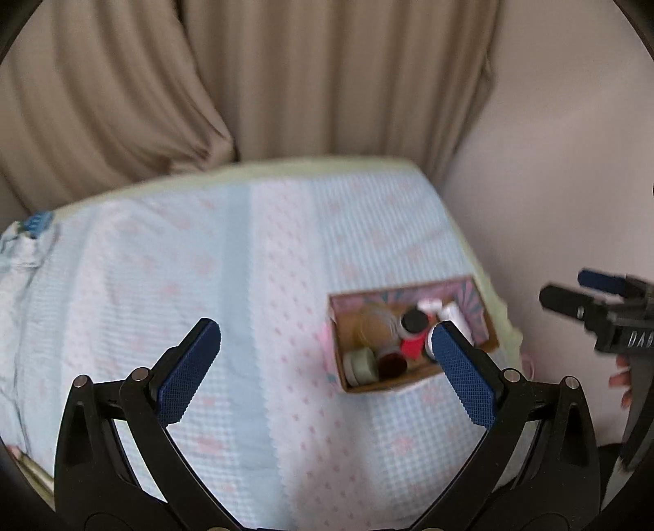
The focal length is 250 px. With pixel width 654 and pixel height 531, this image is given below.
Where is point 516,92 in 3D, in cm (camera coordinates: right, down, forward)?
(56.7, -47.7, 48.0)

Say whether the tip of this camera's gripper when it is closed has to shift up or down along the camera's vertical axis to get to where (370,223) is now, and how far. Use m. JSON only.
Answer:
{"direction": "up", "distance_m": 0.108}

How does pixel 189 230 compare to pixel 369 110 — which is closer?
pixel 189 230

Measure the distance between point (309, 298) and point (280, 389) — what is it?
20.0 centimetres

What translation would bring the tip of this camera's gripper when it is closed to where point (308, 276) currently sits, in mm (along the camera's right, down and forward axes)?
(-41, 21, 424)

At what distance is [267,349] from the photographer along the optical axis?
0.461 metres

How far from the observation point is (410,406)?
1.274 feet

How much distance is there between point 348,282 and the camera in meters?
0.556

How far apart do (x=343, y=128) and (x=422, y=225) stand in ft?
1.472

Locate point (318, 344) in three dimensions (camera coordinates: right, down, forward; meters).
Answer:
(-0.019, 0.186, 0.481)

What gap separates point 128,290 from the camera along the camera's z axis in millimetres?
467

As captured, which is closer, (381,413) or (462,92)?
(381,413)

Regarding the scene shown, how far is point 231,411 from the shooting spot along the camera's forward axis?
0.372 m

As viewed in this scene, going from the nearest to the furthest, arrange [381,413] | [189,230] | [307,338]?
[381,413] < [307,338] < [189,230]

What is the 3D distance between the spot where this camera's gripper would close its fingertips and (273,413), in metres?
0.379

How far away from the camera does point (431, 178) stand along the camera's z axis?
3.168 feet

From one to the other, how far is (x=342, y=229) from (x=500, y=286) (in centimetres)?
59.8

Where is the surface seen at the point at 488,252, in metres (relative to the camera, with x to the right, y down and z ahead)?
(0.577, 0.005, 0.771)

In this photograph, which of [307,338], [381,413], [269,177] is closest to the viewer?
[381,413]

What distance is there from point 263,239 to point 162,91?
0.563 meters

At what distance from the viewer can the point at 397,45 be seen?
568 millimetres

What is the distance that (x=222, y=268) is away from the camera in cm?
53.8

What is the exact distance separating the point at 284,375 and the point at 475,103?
3.204 ft

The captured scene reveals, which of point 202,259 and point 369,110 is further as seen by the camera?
point 369,110

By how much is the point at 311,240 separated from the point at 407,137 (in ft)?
1.980

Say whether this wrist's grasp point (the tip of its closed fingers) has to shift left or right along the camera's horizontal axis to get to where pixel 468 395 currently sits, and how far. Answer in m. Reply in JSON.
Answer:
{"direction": "right", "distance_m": 0.054}

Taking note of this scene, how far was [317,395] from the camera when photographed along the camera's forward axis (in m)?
0.419
